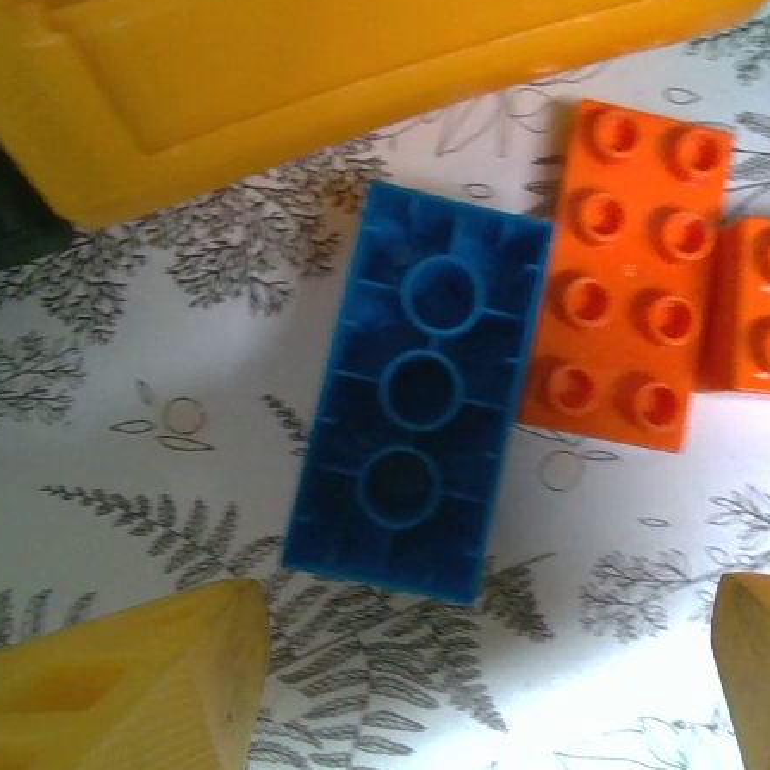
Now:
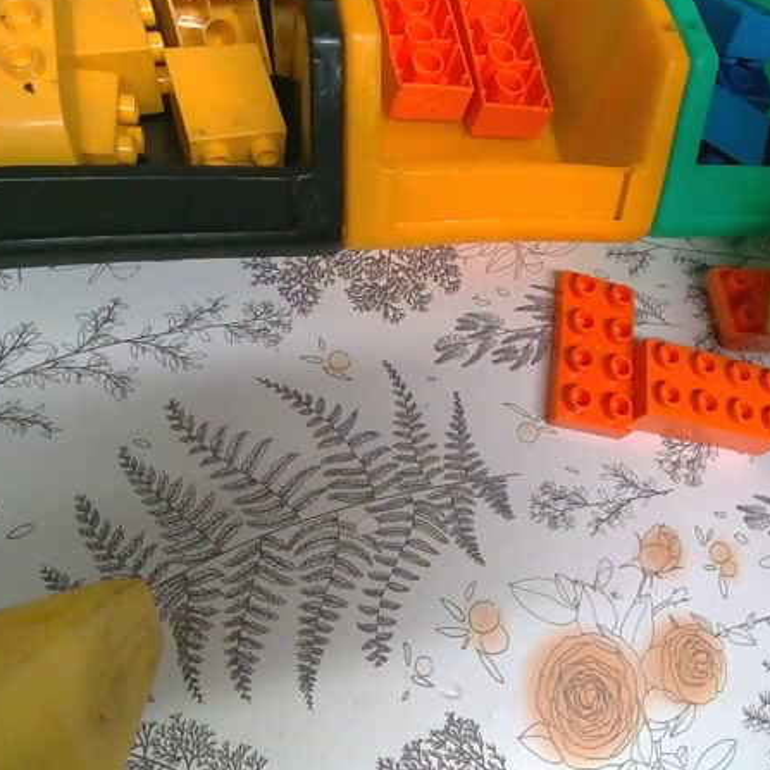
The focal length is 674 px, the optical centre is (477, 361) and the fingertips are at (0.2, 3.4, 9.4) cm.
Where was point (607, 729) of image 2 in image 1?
out of view
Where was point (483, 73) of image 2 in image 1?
out of view
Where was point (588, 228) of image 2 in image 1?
[628, 24]
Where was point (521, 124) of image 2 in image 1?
out of view
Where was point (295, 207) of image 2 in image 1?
out of view
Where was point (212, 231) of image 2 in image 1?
out of view
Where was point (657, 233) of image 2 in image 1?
out of view
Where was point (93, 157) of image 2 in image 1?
out of view
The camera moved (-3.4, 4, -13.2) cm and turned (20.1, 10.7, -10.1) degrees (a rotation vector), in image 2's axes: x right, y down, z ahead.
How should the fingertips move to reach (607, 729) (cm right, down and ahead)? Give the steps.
Match in image 1: out of view, so can't triangulate
Depth ≈ 21.8 cm
Right of the camera ≈ 4.2 cm
Down from the camera ≈ 12.1 cm
From the fingertips = (right, down, depth) - fingertips = (4.2, 12.1, 21.8) - (0.2, 3.4, 9.4) = (4.0, 8.7, 12.4) cm
Between the fingers? no
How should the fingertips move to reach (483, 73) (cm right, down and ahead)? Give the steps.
Match in image 1: out of view, so can't triangulate
Depth ≈ 28.3 cm
Right of the camera = (x - centre x) * depth / focal length = (483 - 477) * 28.3 / 674 = 0.3 cm
Down from the camera = (y - centre y) * depth / focal length = (73 - 361) * 28.3 / 674 = -12.1 cm
From the fingertips = (right, down, depth) - fingertips = (0.3, -12.1, 28.3) - (0.2, 3.4, 9.4) = (0.1, -15.5, 18.9) cm
Between the fingers? no
